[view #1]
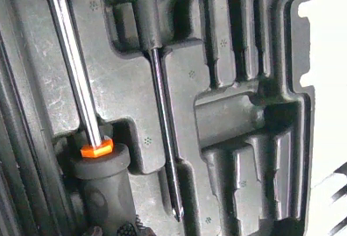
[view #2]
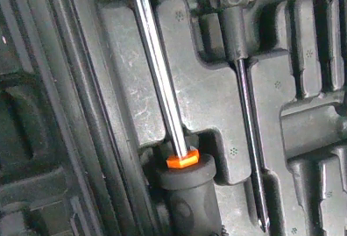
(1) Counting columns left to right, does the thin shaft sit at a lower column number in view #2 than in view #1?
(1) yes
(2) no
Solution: 2
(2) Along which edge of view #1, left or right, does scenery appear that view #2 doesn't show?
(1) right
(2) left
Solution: 1
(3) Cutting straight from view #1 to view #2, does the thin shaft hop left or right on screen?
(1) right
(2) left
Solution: 1
